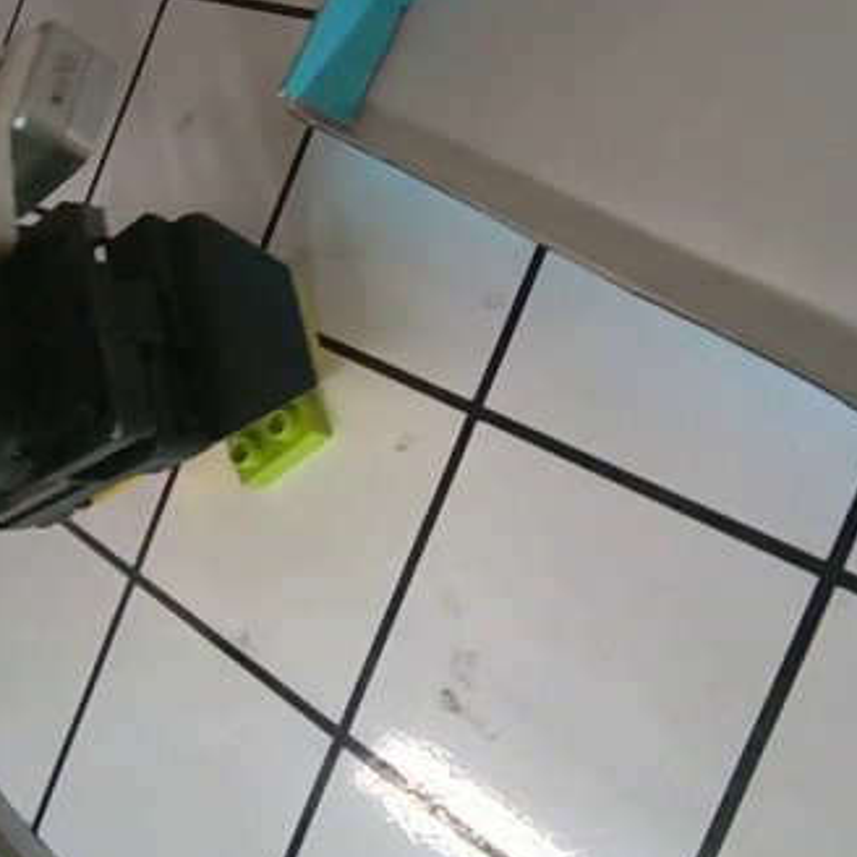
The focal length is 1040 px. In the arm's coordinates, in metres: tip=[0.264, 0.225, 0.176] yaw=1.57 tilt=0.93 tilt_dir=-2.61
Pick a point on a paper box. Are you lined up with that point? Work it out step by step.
Paper box: pixel (787, 19)
Where the gripper would land if it went straight down: (819, 696)
Error right in the image ~ 0.017 m (as if seen from straight overhead; perspective puts the point's pixel left of the landing spot)
Error up in the image ~ 0.160 m
Image right, in the arm's axes = (cos(yaw), sin(yaw)) = (cos(1.57), sin(1.57)) = (0.001, 1.000)
Image up, in the arm's axes = (-sin(yaw), cos(yaw)) = (-1.000, 0.001)
Move = error right * image right + error up * image up = 0.017 * (0.001, 1.000) + 0.160 * (-1.000, 0.001) = (-0.160, 0.017) m
Goal = tip + move = (0.264, 0.225) + (-0.160, 0.017) = (0.104, 0.242) m
Length of the move = sqrt((-0.160)**2 + 0.017**2) = 0.161 m
Lined up (within 0.02 m)? 0.161 >= 0.02, so no
